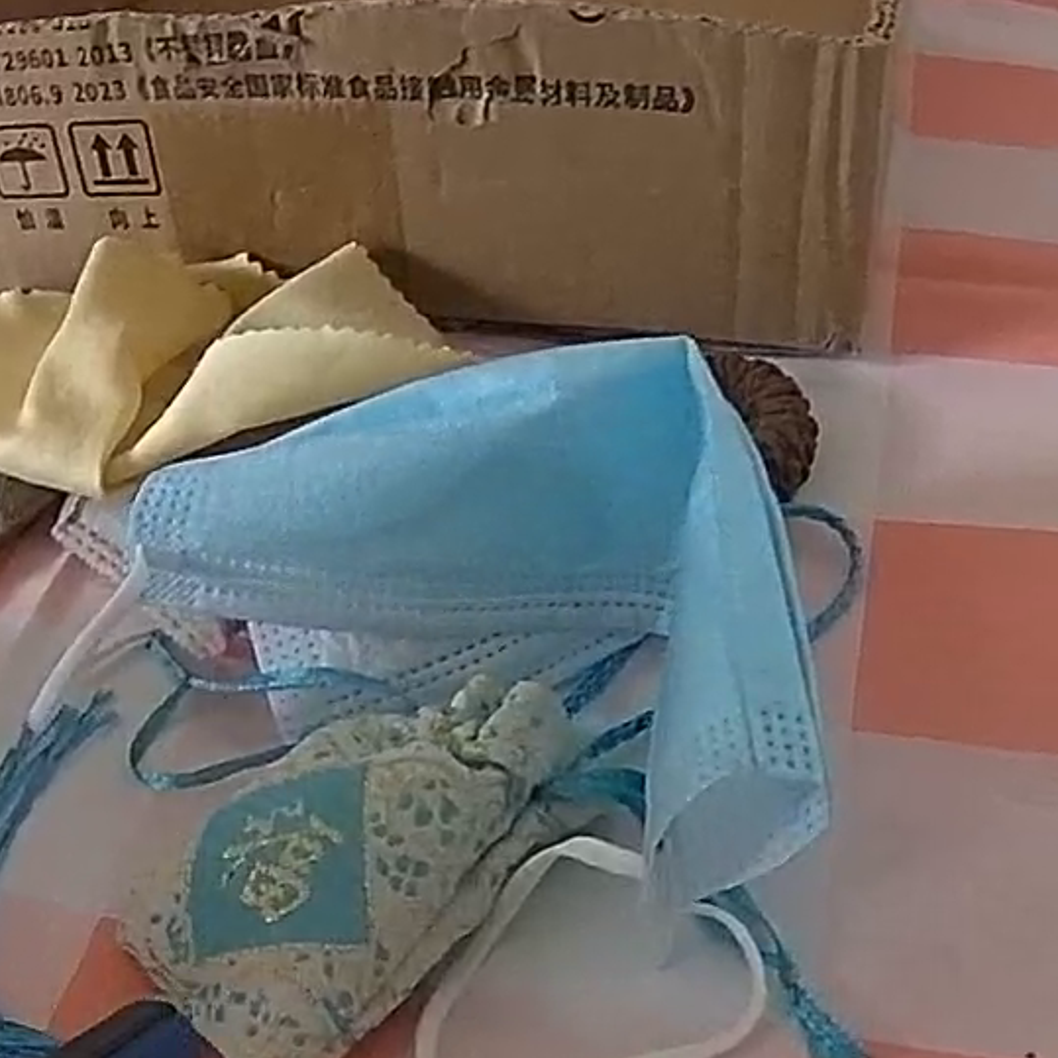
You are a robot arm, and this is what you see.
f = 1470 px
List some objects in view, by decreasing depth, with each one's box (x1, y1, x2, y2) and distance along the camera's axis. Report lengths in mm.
1. brown pine cone: [705, 345, 820, 503]; 284 mm
2. blue face mask: [130, 338, 830, 903]; 233 mm

